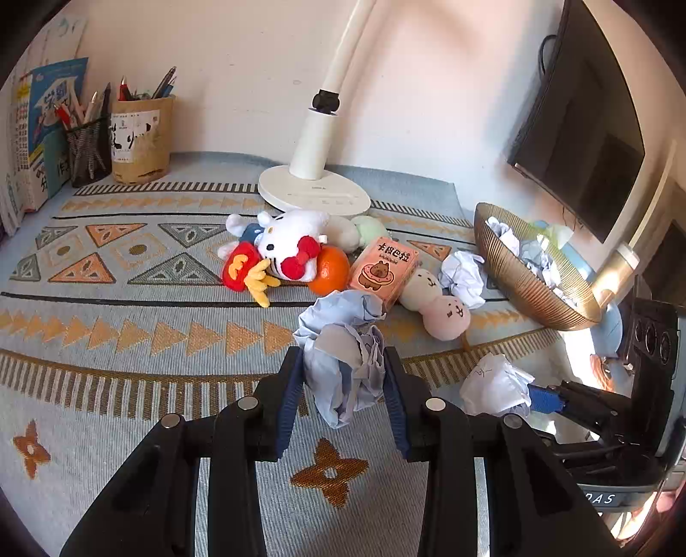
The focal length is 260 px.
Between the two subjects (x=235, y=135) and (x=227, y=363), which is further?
(x=235, y=135)

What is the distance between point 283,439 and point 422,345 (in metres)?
0.165

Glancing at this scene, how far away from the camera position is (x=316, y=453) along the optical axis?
0.416 ft

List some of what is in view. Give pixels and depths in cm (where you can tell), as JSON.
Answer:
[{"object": "white plush cat", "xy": [287, 244], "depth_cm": 17.8}, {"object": "patterned cloth", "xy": [128, 377], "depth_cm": 11.6}, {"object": "orange", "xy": [330, 271], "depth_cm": 19.8}, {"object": "bluish crumpled paper ball", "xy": [343, 355], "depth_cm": 10.4}, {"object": "books", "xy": [43, 128]}]

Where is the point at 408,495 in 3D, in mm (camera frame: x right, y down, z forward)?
(41, 126, 117)

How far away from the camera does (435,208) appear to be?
0.473m

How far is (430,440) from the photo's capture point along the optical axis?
0.067m

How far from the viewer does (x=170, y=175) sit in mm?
297

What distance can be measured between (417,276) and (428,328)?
47 millimetres

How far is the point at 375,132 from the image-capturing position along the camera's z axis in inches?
15.75

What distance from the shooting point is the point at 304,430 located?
135 mm

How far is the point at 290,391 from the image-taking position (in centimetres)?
9.1

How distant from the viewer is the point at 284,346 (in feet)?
0.571

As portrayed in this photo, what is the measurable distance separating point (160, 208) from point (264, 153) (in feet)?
0.677

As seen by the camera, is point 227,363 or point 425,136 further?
point 425,136

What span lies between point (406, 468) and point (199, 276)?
0.207 metres

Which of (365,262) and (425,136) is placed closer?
(365,262)

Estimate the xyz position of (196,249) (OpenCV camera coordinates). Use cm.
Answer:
(-13.1, -3.3, 21.3)
